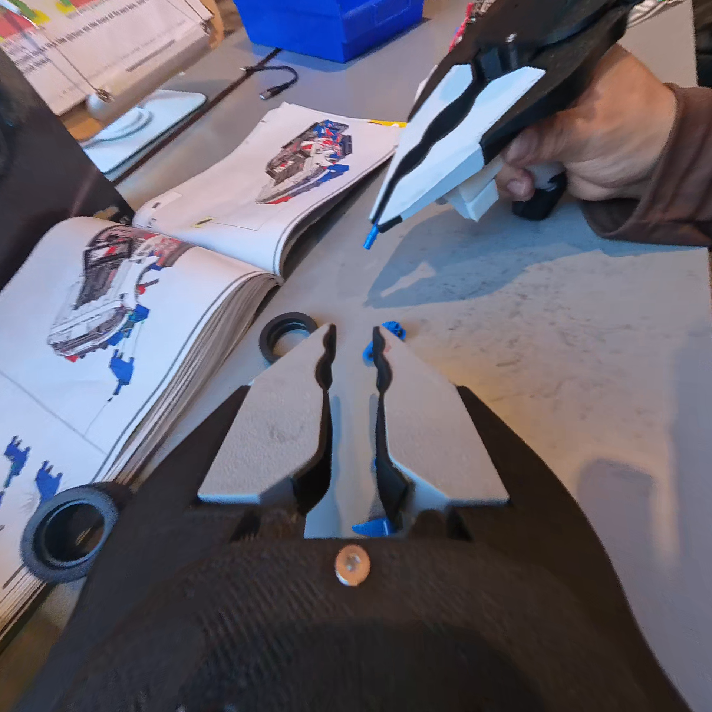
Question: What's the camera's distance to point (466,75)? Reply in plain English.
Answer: Relative to the camera, point (466,75) sits at a depth of 6.7 inches.

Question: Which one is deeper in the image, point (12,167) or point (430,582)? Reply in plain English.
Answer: Seen from the camera, of point (430,582) and point (12,167) the further one is point (12,167).

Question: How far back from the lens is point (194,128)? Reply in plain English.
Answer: The camera depth at point (194,128) is 16.6 inches.

